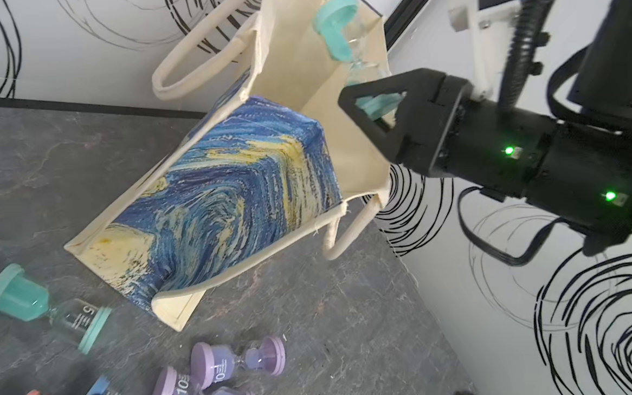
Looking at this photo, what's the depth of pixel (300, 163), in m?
0.290 metres

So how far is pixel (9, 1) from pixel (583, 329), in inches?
35.7 inches

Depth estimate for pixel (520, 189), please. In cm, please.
26.0 centimetres

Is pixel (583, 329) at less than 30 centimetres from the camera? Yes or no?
No

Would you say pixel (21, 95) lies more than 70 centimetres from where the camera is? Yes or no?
No

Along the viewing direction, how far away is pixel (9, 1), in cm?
39.1 centimetres

